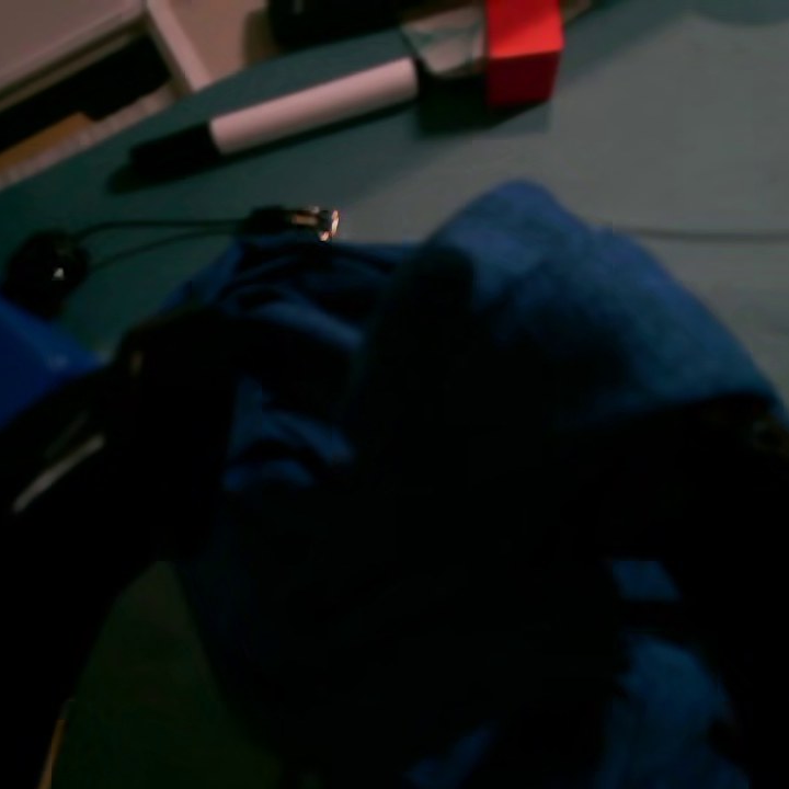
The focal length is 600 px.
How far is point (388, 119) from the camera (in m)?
0.290
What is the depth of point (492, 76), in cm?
27.1
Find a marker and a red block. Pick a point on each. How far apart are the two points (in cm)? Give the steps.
Marker: at (375, 89), depth ~ 28.4 cm
Red block: at (521, 80), depth ~ 27.4 cm
Difference in the image plane ~ 6.8 cm
Depth difference = 28.4 - 27.4 = 1.0 cm
Straight-line distance = sqrt(difference in the image plane**2 + depth difference**2) = sqrt(6.8**2 + 1.0**2) = 6.9 cm
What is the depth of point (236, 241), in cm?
27.3
